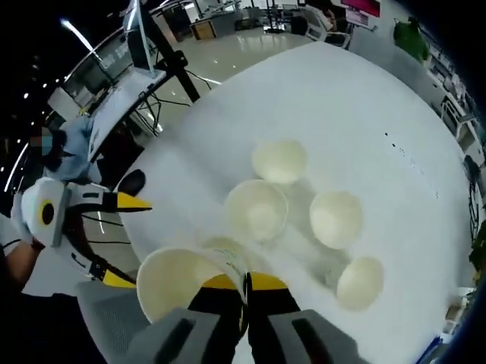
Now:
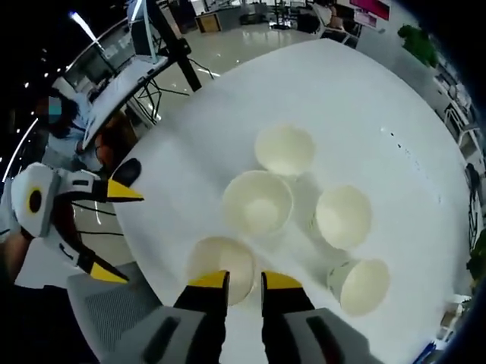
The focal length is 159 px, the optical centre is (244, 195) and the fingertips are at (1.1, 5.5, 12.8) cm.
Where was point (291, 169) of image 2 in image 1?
[286, 177]
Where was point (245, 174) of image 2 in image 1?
[243, 183]
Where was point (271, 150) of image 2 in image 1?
[267, 161]
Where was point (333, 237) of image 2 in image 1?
[328, 239]
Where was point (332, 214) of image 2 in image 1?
[325, 217]
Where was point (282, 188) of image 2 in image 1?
[278, 195]
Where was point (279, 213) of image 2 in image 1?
[275, 218]
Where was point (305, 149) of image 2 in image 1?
[298, 158]
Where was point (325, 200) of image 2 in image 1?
[319, 204]
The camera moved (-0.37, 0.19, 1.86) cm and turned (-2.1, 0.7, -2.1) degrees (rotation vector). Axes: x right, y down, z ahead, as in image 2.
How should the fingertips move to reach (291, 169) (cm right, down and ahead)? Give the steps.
In image 1: (286, 177)
Lens distortion: small
With the camera's turn undone = (286, 177) rotated by (2.1, -0.7, 2.1) degrees = (285, 173)
Shift in x = 285 − 291 = -6 px, too small to triangulate
Estimated depth ≈ 17.2 cm
Right of the camera ≈ 5.4 cm
Down from the camera ≈ -2.9 cm
From the fingertips = (right, down, depth) − fingertips = (5.4, -2.9, 17.2) − (1.1, 5.5, 12.8) = (4.3, -8.4, 4.4) cm
Would the fingertips close on that exact spot? no
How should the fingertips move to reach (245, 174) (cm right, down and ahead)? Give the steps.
In image 1: (243, 183)
Lens distortion: small
With the camera's turn undone = (243, 183) rotated by (2.1, -0.7, 2.1) degrees = (242, 177)
Shift in x = 242 − 245 = -3 px, too small to triangulate
Estimated depth ≈ 18.3 cm
Right of the camera = (x − centre x) × depth ÷ focal length = (245 − 244) × 18.3 ÷ 159 = 0.1 cm
Down from the camera = (y − centre y) × depth ÷ focal length = (174 − 195) × 18.3 ÷ 159 = -2.4 cm
From the fingertips = (right, down, depth) − fingertips = (0.1, -2.4, 18.3) − (1.1, 5.5, 12.8) = (-1.0, -7.9, 5.5) cm
Would the fingertips close on that exact spot? no
